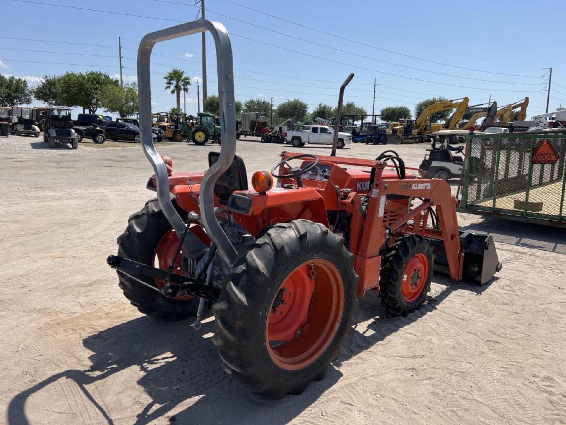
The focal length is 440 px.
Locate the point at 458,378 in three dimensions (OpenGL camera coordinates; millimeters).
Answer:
(1370, -1292, -3463)

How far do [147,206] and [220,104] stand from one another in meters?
1.88

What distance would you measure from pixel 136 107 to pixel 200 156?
3023 centimetres

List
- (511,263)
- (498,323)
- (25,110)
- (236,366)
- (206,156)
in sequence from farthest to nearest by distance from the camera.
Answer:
1. (25,110)
2. (206,156)
3. (511,263)
4. (498,323)
5. (236,366)

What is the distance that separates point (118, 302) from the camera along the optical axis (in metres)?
4.70

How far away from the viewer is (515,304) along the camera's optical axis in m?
5.05

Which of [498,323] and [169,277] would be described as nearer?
[169,277]

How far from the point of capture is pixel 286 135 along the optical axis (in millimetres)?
34656

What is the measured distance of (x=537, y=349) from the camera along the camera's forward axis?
13.0ft

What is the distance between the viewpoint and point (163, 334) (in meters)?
4.03

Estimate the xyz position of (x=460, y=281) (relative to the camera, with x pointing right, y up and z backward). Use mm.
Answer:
(2291, -895, -5742)

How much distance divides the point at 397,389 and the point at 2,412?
2682 millimetres

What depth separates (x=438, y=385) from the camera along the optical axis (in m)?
3.36

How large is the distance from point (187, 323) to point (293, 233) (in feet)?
6.25

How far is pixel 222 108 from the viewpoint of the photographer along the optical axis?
2484 mm

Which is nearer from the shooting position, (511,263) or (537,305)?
(537,305)

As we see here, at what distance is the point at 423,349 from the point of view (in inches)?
155

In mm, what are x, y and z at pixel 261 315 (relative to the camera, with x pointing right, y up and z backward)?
(-132, -634, -2732)

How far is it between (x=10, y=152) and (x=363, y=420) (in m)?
21.3

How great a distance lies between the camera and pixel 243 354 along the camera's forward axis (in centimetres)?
269

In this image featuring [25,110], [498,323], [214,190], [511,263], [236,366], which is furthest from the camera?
[25,110]

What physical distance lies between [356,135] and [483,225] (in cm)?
3312

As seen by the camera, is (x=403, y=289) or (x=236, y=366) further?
(x=403, y=289)
